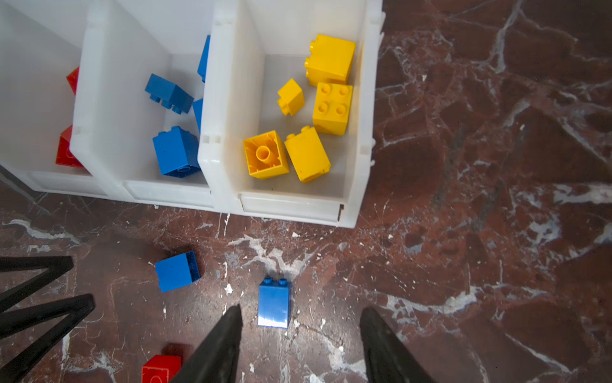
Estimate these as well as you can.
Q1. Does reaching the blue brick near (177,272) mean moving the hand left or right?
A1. left

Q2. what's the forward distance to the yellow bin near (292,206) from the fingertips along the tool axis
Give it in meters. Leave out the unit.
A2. 0.106

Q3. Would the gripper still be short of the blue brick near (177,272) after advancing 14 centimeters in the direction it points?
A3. no

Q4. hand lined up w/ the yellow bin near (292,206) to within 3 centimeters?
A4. yes

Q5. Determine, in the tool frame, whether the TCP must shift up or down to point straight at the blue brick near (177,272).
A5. down

